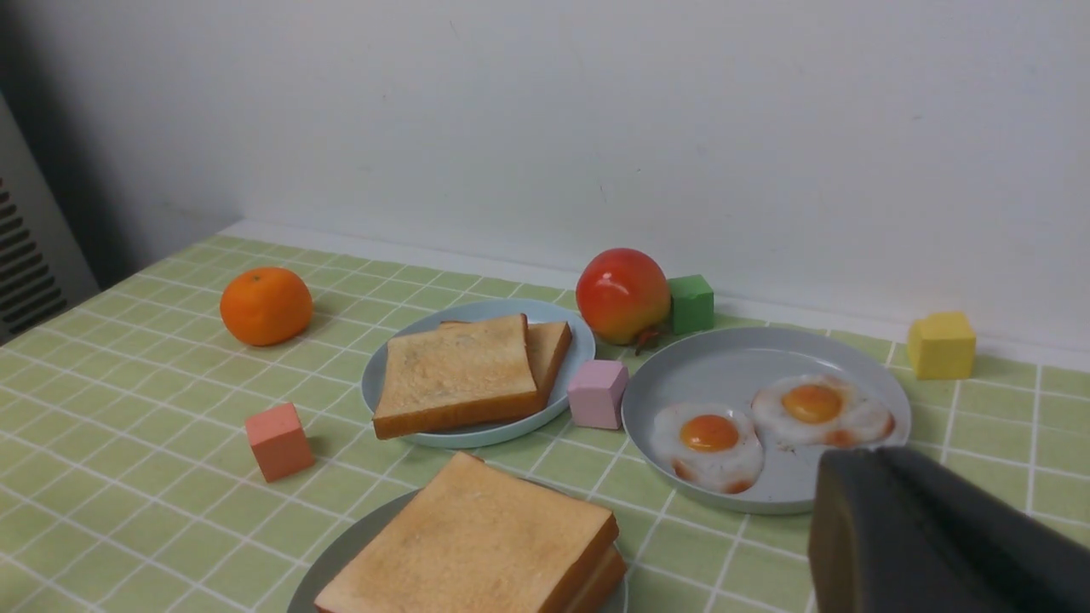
The toast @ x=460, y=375 is placed, relative to the egg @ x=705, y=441, to the left in this shot.
From the camera's view, relative to the toast, the plate @ x=713, y=369 is on the right.
